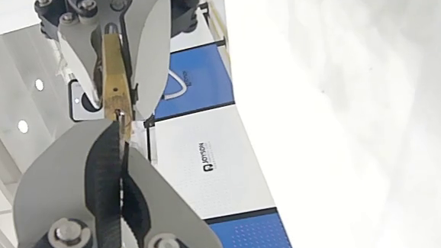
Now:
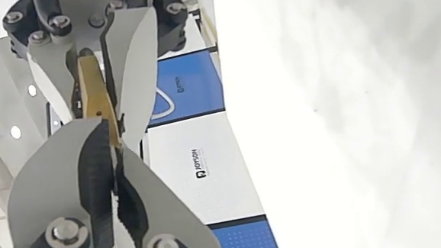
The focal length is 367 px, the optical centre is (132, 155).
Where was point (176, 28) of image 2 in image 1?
[188, 11]
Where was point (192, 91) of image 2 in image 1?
[199, 85]
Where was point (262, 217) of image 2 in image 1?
[273, 209]
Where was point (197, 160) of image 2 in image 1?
[205, 154]
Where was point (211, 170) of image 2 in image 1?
[219, 163]
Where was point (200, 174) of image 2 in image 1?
[207, 167]
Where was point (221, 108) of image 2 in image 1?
[230, 102]
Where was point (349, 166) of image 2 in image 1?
[354, 142]
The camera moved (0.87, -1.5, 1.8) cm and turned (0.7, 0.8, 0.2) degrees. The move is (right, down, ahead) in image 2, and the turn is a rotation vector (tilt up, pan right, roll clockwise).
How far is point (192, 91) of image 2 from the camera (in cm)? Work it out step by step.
Same point in image 1: (199, 85)
Lens distortion: small
Without the rotation = (199, 85) rotated by (-0.7, -0.8, -0.2) degrees = (193, 90)
Shift in x = 193 - 192 = 1 px, too small to triangulate
Estimated depth ≈ 411.9 cm
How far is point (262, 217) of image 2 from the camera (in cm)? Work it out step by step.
Same point in image 1: (273, 209)
Lens distortion: small
Without the rotation = (273, 209) rotated by (-0.7, -0.8, -0.2) degrees = (268, 213)
Shift in x = 268 - 262 = 6 px, too small to triangulate
Estimated depth ≈ 271.6 cm
